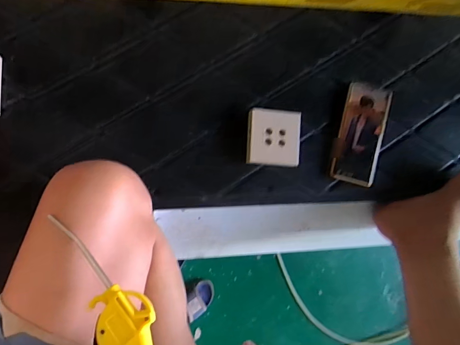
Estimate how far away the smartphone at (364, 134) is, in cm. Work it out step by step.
Edges: (371, 85), (349, 183)
Actual size across the view ≈ 16.6 cm
Size in pixels = √((371 - 349)² + (183 - 85)²) = 100 px
Focal length ≈ 350 px
Depth = focal length · actual size / size in pixels = 350 · 16.6 / 100 = 58.1 cm
